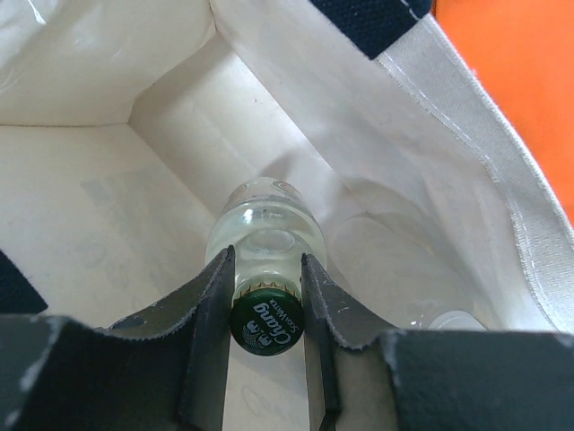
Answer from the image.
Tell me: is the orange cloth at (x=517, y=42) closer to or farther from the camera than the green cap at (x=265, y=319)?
farther
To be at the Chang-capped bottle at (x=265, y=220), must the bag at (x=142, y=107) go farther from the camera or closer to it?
closer
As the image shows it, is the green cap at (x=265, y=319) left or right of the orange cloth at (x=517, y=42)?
left
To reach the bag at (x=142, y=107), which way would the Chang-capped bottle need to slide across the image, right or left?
left
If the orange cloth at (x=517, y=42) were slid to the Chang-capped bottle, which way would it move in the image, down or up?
down
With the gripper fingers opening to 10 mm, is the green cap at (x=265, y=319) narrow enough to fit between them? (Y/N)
N
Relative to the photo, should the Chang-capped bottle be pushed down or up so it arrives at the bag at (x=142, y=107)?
up
